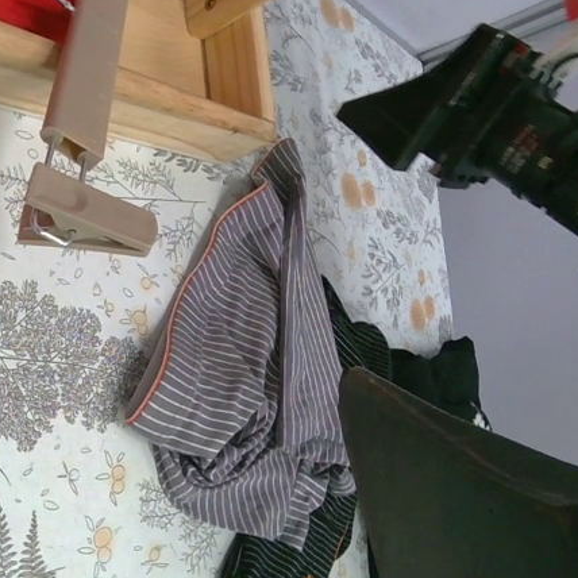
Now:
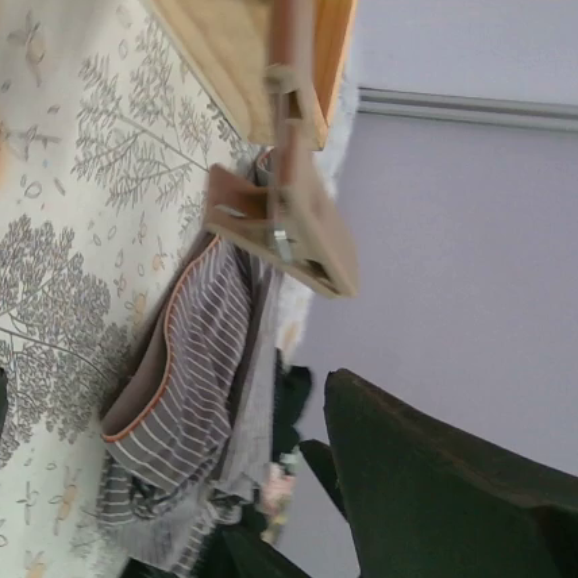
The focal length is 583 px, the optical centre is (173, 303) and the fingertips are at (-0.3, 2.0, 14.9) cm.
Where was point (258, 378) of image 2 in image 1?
[300, 350]
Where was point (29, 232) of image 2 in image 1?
out of view
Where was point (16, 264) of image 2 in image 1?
out of view
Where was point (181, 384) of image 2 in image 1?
[190, 368]
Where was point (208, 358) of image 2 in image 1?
[231, 345]
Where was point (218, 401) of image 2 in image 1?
[247, 377]
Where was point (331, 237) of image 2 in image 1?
[102, 218]
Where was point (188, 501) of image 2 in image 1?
[274, 474]
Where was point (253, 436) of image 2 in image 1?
[322, 404]
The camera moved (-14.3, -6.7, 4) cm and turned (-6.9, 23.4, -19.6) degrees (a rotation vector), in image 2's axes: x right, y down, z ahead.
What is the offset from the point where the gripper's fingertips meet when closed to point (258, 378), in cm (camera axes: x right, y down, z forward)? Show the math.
Match in image 1: (300, 350)
Lens distortion: small
With the camera's turn undone = (300, 350) rotated by (6.9, -23.4, 19.6) degrees = (52, 279)
Parallax in x = 52 − 258 = -206 px
Pixels from centre = 52 − 173 = -121 px
Depth = (focal length × move right − pixels from centre × move ahead) / parallax = (583 × (-14.3) − (-121) × 4) / (-206) = (-8336.9 − (-484)) / (-206) = -7852.9 / (-206) = 38.1 cm
Right of the camera = (x − centre x) × depth / focal length = (258 − 173) × 38.1 / 583 = 5.6 cm
Down from the camera = (y − centre y) × depth / focal length = (378 − 303) × 38.1 / 583 = 4.9 cm
From the fingertips = (right, down, depth) − fingertips = (5.6, 4.9, 38.1) − (-0.3, 2.0, 14.9) = (5.9, 2.9, 23.2) cm
Between the fingers? no
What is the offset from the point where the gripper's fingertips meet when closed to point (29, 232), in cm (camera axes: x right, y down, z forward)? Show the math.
Match in image 1: out of view, so can't triangulate
Depth ≈ 19.8 cm
Right of the camera = (x − centre x) × depth / focal length = (29 − 173) × 19.8 / 583 = -4.9 cm
Down from the camera = (y − centre y) × depth / focal length = (232 − 303) × 19.8 / 583 = -2.4 cm
From the fingertips = (right, down, depth) − fingertips = (-4.9, -2.4, 19.8) − (-0.3, 2.0, 14.9) = (-4.6, -4.4, 4.9) cm
Between the fingers? no
